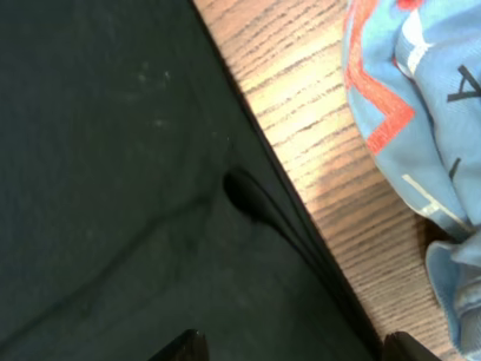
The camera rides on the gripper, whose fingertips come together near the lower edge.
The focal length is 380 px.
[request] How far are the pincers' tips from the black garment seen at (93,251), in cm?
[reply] 16.7 cm
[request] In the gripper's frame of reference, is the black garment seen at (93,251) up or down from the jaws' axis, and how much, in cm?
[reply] Down: 4.0 cm
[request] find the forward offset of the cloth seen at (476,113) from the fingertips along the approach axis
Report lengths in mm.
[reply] 50 mm
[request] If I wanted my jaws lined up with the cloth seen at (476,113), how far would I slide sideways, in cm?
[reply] Right: 5.7 cm
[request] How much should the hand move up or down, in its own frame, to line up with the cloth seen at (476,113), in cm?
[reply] Up: 4.9 cm
